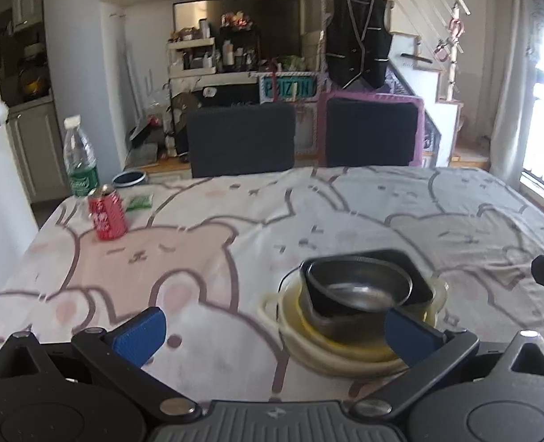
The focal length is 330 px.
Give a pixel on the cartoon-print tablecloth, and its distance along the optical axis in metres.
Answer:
(205, 264), 0.533 metres

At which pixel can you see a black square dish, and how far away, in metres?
(404, 264), 0.370 metres

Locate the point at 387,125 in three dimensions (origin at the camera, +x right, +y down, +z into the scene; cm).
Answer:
(46.6, -39.0, 125.8)

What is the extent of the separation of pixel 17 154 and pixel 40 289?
2363mm

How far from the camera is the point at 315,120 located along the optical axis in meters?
2.286

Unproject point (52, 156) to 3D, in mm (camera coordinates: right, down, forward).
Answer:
(-1692, -509, 2127)

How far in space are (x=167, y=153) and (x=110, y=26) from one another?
1.101m

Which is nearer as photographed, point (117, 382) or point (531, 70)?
point (117, 382)

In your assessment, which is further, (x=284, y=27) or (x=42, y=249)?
(x=284, y=27)

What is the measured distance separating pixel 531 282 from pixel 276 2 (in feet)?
8.468

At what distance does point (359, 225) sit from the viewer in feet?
2.077

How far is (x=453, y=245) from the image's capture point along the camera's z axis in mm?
563

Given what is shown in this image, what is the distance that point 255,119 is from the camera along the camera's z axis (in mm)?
1142

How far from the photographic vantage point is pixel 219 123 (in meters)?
1.120

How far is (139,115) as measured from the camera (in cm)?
252.8

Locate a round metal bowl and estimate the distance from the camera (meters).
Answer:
(365, 288), 0.367 meters

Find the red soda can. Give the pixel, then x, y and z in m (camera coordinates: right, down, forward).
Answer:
[107,218], at (-0.311, -0.007, 0.575)

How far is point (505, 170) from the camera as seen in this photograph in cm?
249.4

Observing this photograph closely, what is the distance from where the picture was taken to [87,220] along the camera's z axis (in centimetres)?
66.5

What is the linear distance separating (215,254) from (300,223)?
0.179 m

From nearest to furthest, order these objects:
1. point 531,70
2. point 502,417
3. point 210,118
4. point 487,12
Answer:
point 502,417
point 210,118
point 531,70
point 487,12

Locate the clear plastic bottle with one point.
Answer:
(79,156)
